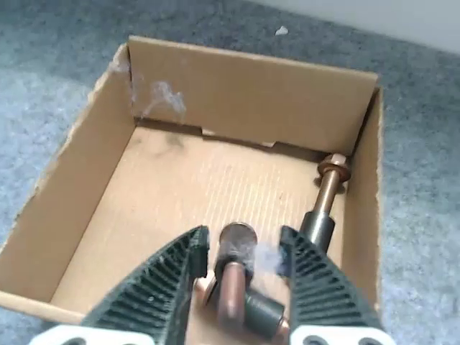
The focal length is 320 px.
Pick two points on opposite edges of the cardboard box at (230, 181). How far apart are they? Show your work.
True size: about 15.8 cm
Edges: (41, 178), (378, 185)
Size in the image = sqrt((378 - 41)^2 + (185 - 178)^2) = 337 px
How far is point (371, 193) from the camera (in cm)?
15.7
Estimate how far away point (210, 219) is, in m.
0.192
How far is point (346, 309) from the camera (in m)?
0.084
